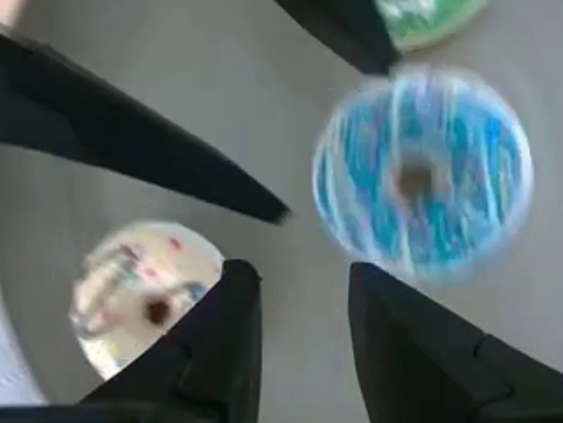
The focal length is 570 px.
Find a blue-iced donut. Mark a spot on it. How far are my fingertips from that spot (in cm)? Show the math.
Where the fingertips would meet: at (305, 282), depth: about 10.9 cm
Blue-iced donut: at (421, 154), depth: about 13.1 cm
Forward = object depth - fingertip depth = 13.1 - 10.9 = 2.2 cm
Right of the fingertips: about 2.9 cm
Down from the fingertips: about -2.6 cm
Distance = sqrt(forward^2 + right^2 + down^2) = sqrt(2.2^2 + 2.9^2 + (-2.6)^2) = 4.5 cm
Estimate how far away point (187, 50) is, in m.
0.17
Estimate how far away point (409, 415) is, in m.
0.07
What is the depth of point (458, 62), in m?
0.14
